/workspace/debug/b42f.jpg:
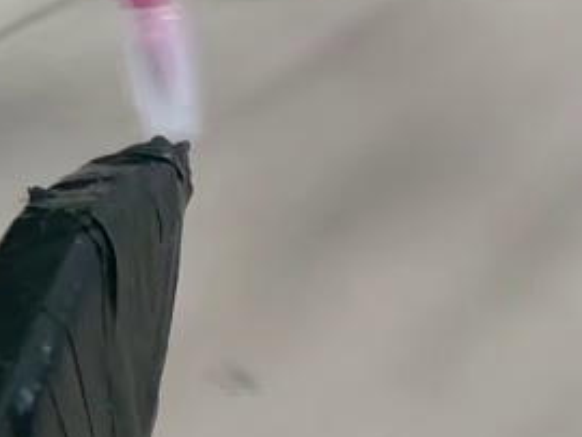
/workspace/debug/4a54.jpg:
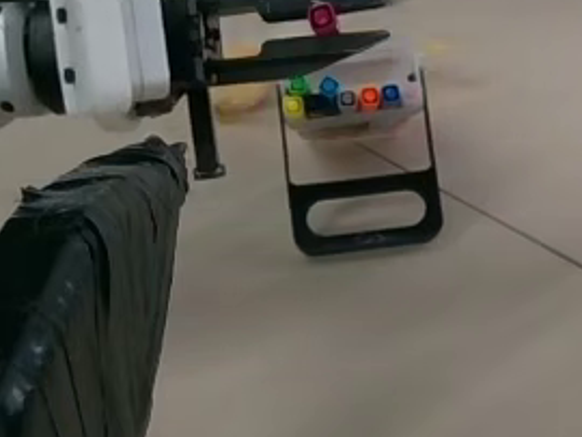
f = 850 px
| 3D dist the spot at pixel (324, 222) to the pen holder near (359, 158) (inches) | 1.8 |
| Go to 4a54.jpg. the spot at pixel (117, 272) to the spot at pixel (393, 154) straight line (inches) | 15.9 |
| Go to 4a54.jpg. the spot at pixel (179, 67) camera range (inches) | 12.7 |
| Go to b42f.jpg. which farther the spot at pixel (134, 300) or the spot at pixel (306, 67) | spot at pixel (306, 67) |
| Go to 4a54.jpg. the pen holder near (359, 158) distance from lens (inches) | 18.5 |
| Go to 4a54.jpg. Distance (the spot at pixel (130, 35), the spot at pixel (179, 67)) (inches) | 1.3 |
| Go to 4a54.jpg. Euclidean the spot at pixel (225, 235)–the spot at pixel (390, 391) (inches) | 6.2 |
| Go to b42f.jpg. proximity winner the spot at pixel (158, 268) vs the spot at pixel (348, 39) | spot at pixel (158, 268) |
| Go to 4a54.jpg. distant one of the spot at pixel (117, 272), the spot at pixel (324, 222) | spot at pixel (324, 222) |
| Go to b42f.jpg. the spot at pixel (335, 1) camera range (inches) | 12.3 |
